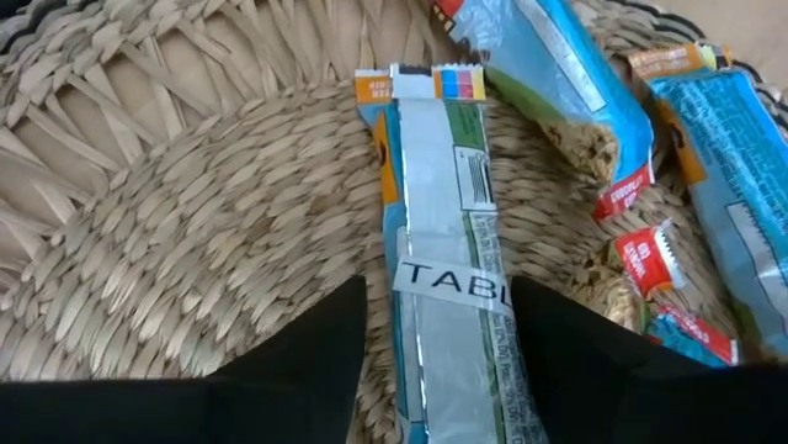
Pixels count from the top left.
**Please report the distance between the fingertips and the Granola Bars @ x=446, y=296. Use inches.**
0.5

